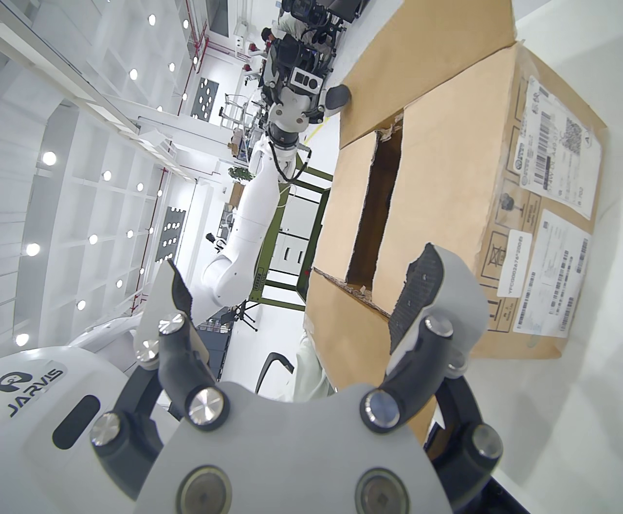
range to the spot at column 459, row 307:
2.9 inches
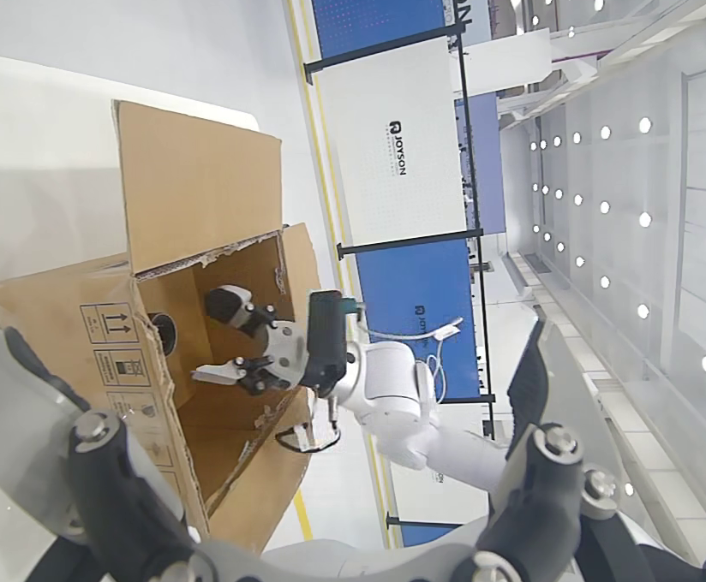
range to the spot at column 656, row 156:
206.6 inches
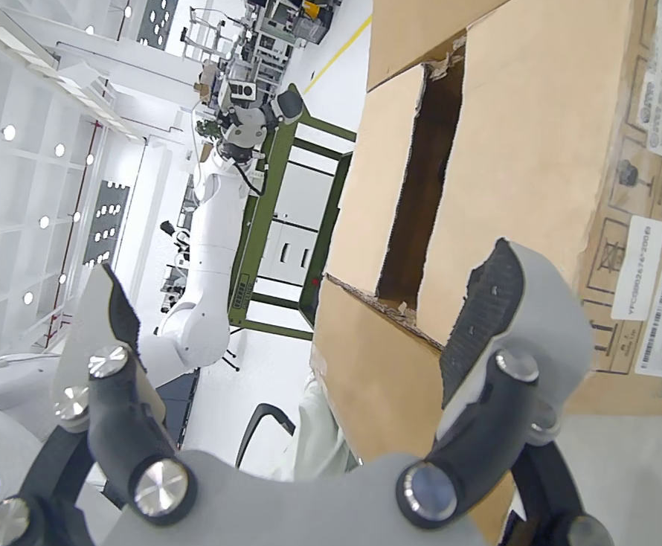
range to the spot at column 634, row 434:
10.3 inches
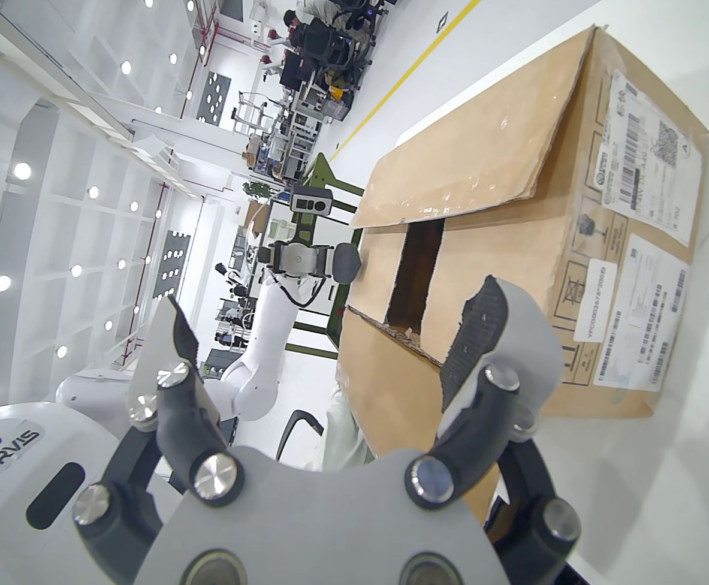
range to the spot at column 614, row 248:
6.8 inches
